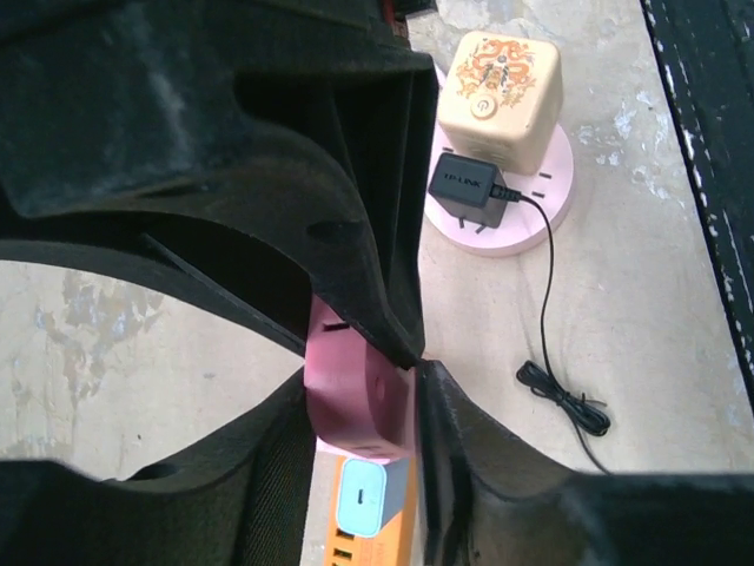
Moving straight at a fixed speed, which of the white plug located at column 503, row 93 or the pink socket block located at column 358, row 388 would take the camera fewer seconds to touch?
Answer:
the pink socket block
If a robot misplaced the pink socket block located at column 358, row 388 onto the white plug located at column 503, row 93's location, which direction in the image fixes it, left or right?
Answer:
left
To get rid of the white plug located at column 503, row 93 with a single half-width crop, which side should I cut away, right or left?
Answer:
right
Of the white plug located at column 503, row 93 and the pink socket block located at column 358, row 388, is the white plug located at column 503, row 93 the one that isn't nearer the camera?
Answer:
yes
